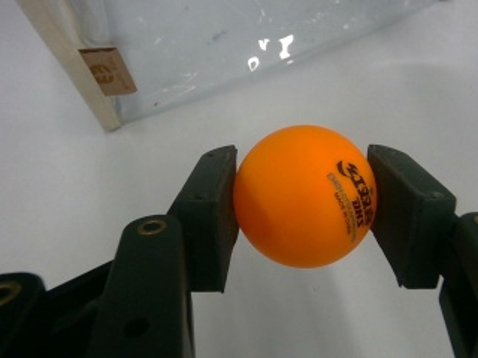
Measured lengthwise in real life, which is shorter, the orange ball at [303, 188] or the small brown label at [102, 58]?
small brown label
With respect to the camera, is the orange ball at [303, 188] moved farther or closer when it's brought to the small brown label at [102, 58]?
farther
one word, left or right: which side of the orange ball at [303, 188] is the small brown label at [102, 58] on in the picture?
left
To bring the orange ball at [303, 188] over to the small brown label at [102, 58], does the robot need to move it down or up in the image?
up
